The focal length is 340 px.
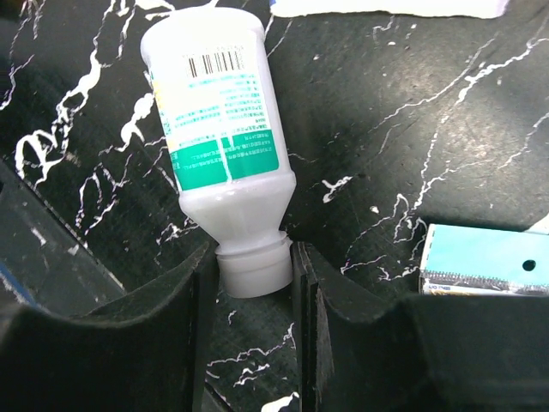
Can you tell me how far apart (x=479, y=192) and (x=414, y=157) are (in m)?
0.028

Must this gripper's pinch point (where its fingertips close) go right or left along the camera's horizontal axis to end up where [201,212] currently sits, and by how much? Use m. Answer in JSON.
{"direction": "left", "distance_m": 0.018}

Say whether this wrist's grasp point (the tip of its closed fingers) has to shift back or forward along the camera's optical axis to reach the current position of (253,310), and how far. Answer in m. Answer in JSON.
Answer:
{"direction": "forward", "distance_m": 0.025}

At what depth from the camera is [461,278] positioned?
0.425 feet

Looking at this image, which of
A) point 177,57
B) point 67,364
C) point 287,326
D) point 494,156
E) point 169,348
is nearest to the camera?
point 67,364

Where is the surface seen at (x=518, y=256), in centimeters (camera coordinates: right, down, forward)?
(9.1, 1.8, 12.5)

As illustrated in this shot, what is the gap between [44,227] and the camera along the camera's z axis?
206 mm

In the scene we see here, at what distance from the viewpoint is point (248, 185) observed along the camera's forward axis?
4.51 inches

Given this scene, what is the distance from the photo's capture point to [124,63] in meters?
0.163

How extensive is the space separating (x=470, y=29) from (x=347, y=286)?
0.104m

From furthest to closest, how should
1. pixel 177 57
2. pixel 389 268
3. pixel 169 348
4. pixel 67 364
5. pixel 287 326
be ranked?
pixel 287 326 > pixel 389 268 > pixel 177 57 > pixel 169 348 > pixel 67 364

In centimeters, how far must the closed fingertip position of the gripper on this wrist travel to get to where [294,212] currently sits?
2.4

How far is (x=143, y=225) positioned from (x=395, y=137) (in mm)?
133

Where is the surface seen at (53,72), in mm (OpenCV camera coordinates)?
(-117, -72, 175)

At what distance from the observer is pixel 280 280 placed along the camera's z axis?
0.131 metres

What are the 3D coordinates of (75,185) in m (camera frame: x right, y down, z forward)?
(-0.113, -0.013, 0.189)

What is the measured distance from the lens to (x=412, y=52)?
127 mm

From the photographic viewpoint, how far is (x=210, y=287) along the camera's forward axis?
0.118m

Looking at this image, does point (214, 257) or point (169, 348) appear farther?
point (214, 257)

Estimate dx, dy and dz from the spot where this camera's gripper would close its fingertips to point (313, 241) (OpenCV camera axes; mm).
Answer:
(26, -2, 7)

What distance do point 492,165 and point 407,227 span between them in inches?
1.56

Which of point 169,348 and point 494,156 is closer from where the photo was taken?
point 169,348

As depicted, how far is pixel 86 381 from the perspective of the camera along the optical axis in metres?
0.045

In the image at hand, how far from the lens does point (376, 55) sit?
131 mm

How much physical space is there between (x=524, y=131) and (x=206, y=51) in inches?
4.60

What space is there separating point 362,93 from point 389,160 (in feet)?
0.097

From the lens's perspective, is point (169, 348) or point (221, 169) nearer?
point (169, 348)
